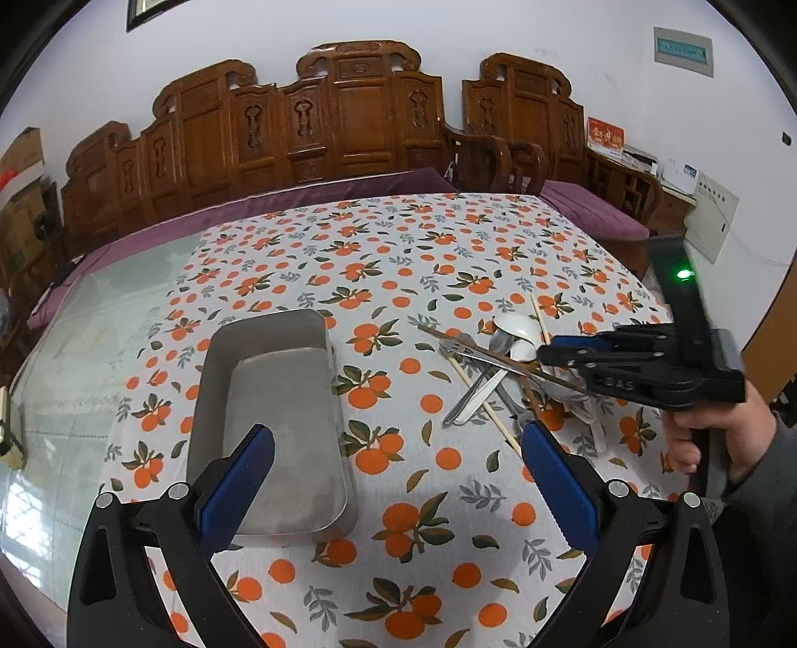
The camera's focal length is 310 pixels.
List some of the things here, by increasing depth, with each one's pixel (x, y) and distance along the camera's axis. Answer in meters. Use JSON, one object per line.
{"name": "white plastic spoon", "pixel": [523, 350], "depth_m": 0.306}
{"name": "gray metal tray", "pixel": [275, 371], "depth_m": 0.306}
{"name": "metal spoon", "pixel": [500, 342], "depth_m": 0.321}
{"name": "white plastic spoon", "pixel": [522, 327], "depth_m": 0.326}
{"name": "purple seat cushion", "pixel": [597, 218], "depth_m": 0.868}
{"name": "carved wooden armchair", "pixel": [518, 100], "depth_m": 1.043}
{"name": "purple seat cushion", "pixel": [425, 180], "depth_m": 1.088}
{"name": "cardboard box", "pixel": [607, 139], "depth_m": 1.136}

